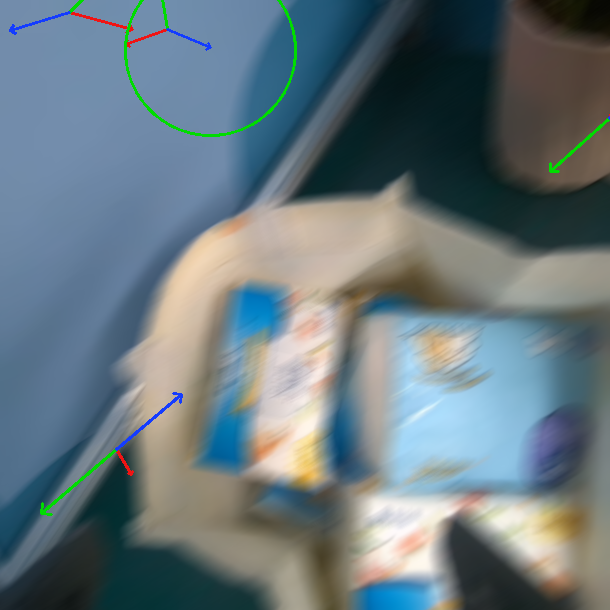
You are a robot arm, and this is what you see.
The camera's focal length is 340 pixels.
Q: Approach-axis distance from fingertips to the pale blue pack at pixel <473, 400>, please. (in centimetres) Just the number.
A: 9.6
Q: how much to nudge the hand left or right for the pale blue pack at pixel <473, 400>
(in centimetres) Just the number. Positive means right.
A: 11.9
